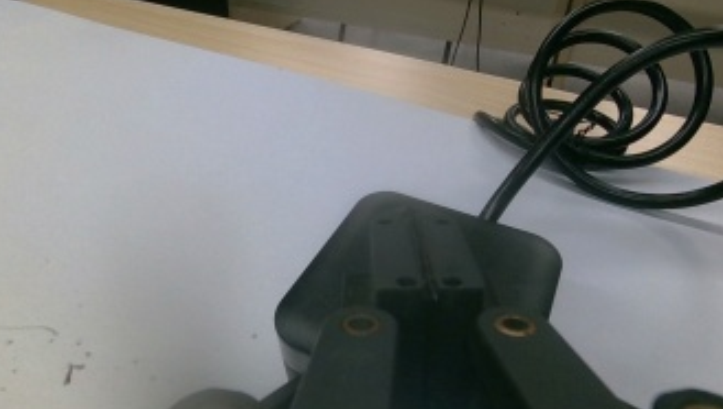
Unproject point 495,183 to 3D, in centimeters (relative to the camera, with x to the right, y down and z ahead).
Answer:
(6.7, -1.0, 23.7)

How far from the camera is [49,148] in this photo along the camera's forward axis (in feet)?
0.88

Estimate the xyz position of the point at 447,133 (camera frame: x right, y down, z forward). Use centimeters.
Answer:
(4.9, -4.1, 27.3)

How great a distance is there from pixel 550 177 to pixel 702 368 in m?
0.11

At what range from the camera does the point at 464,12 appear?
133.1cm

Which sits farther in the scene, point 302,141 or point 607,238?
point 302,141

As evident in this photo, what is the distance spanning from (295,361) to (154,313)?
10.0 centimetres

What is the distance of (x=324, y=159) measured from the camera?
0.838 feet

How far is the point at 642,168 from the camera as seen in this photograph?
0.807 ft

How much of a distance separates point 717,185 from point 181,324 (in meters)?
0.23

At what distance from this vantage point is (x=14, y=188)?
0.24 metres

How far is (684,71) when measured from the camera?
116.7cm

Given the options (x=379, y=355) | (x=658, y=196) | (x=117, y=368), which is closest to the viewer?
(x=379, y=355)

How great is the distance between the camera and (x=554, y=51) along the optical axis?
255 millimetres

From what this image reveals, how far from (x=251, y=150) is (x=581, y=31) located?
18.8cm

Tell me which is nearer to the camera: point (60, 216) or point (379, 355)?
point (379, 355)

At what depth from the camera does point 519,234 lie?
13.1cm

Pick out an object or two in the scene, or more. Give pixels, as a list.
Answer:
- cable coil (616, 100)
